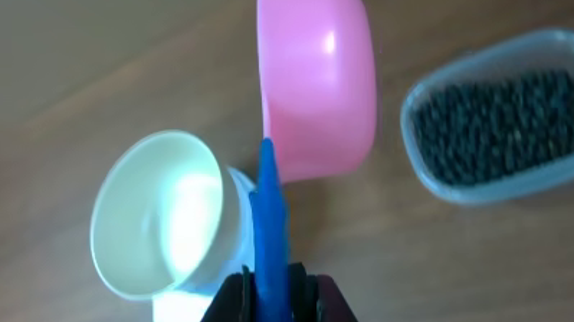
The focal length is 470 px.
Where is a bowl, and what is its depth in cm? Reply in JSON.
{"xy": [541, 49], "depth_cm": 38.2}
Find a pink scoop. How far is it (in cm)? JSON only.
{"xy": [311, 17], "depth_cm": 13.5}
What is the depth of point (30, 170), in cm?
76.2
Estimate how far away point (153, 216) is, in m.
0.53
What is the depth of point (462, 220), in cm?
41.9
